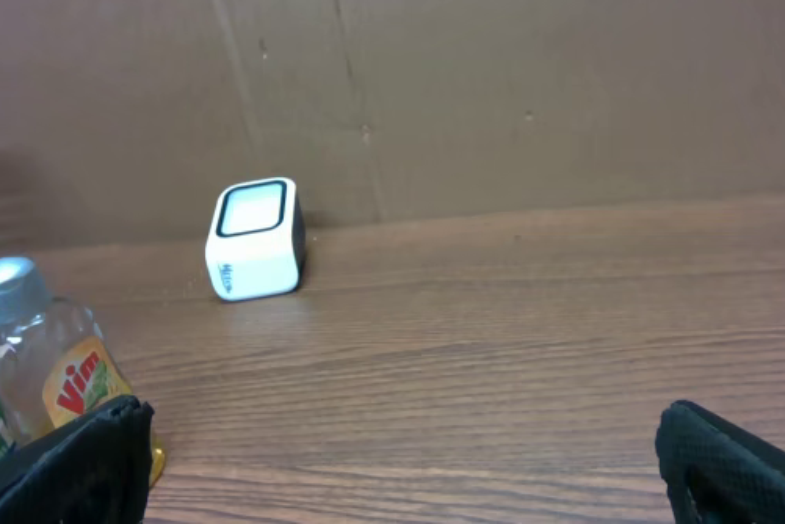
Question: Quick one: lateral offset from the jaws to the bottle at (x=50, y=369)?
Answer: Best guess: 19.6 centimeters to the left.

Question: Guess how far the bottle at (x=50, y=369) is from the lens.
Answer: The camera is 26.8 centimeters from the bottle at (x=50, y=369).

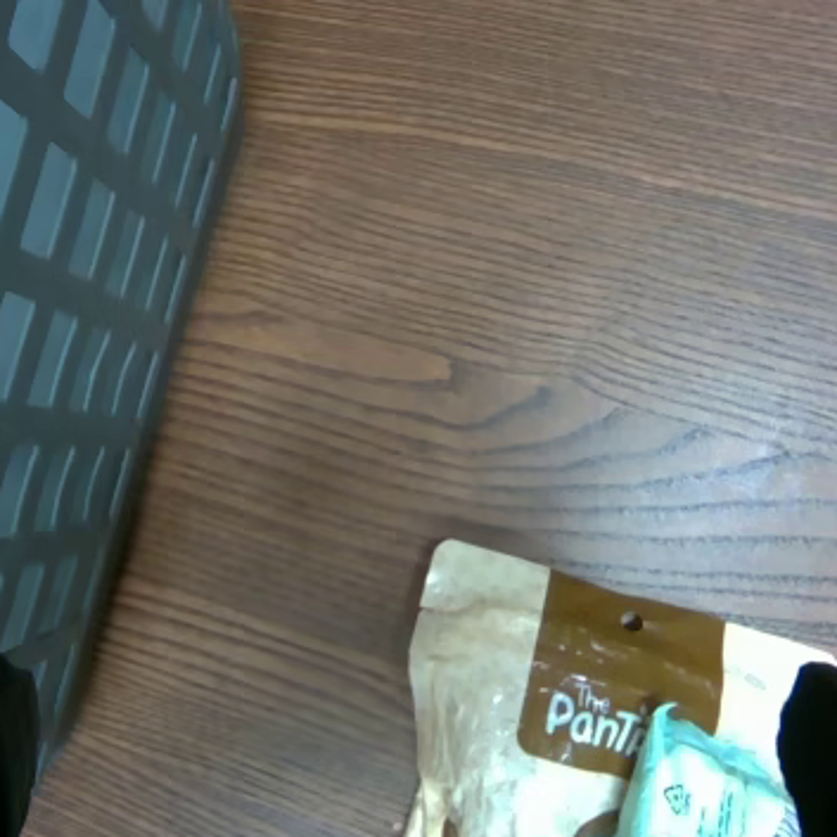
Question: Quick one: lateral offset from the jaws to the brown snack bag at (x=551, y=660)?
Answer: Best guess: 5.4 centimeters to the right.

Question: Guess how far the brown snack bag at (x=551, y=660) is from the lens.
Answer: The camera is 27.0 centimeters from the brown snack bag at (x=551, y=660).

